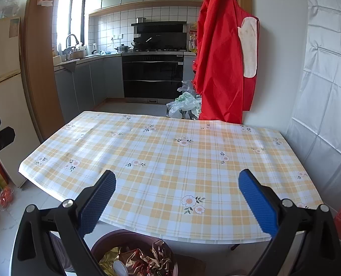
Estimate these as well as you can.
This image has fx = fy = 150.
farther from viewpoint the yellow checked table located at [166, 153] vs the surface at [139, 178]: the yellow checked table located at [166, 153]
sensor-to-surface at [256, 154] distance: 21.6 inches
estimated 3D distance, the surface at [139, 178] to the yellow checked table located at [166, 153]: 6.0 inches
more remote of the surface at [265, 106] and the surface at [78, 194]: the surface at [265, 106]
